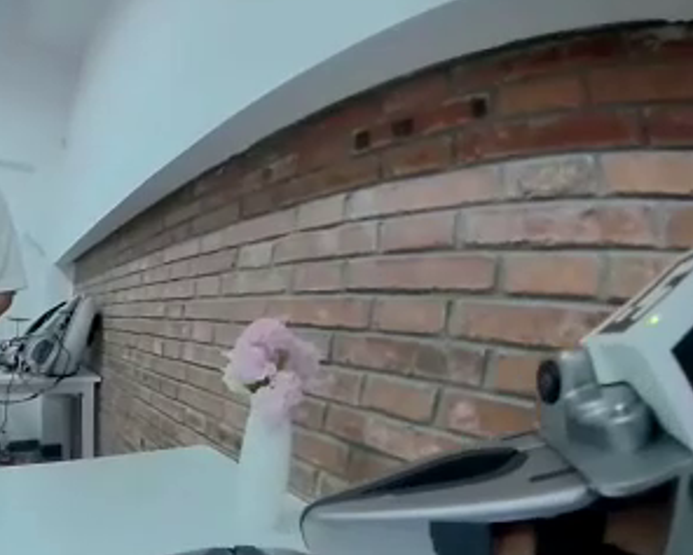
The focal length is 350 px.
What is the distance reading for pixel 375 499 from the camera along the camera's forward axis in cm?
10.9

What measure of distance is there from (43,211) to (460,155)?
2.625 metres

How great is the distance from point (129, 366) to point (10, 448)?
162.0 cm

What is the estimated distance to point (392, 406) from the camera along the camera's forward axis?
495mm

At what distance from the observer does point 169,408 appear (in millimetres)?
888

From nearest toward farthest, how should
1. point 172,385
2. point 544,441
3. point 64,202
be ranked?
1. point 544,441
2. point 172,385
3. point 64,202

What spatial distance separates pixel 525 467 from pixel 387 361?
0.407 m

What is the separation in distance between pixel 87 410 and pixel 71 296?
3.795 feet

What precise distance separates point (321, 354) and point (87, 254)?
1927mm

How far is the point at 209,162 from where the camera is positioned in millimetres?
827

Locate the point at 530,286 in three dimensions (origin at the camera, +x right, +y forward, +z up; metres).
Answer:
(0.218, 0.432, -0.003)

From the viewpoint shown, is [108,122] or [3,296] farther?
[108,122]

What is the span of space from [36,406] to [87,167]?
166.5 centimetres

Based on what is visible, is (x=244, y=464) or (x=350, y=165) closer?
(x=244, y=464)

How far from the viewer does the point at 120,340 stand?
1.237 meters

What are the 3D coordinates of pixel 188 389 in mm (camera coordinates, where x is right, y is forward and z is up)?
(-413, 837, -288)

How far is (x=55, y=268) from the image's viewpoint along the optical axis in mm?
1954

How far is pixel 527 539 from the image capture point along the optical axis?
85 mm

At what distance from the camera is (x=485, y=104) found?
1.674ft

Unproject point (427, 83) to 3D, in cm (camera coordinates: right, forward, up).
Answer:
(13.4, 57.1, 30.4)

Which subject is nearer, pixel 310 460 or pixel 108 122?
pixel 310 460

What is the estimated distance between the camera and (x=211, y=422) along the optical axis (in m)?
0.746

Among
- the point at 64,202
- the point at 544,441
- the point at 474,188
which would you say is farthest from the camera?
the point at 64,202
